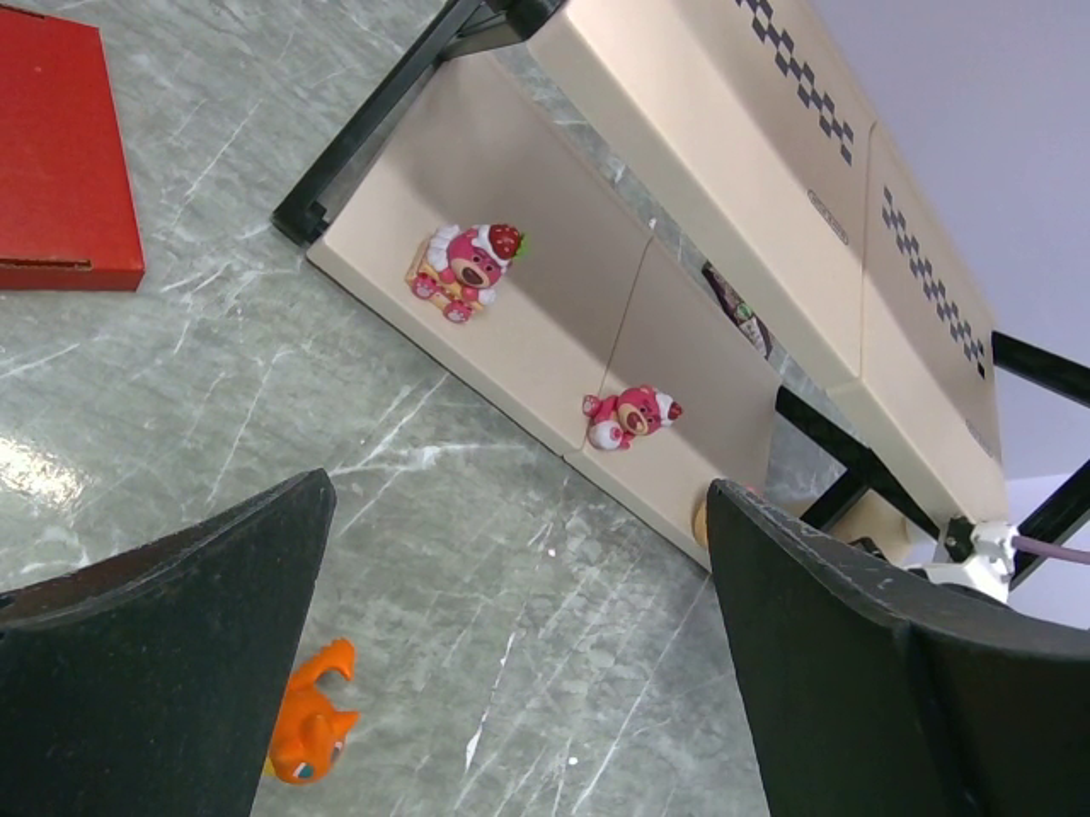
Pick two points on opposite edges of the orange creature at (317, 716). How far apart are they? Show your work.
Physical span: about 6.8 cm
Endpoints: (298, 783), (340, 639)
Apparent span = sqrt((340 - 298)^2 + (783 - 639)^2) = 150 px
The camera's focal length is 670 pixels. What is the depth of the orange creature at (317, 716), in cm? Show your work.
Distance from the camera = focal length * physical span / apparent span = 670 * 6.8 / 150 = 30.4 cm
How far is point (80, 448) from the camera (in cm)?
30.8
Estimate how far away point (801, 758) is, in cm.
9.4
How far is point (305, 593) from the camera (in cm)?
13.7
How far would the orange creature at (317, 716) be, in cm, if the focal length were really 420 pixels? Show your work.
Distance from the camera = focal length * physical span / apparent span = 420 * 6.8 / 150 = 19.0 cm
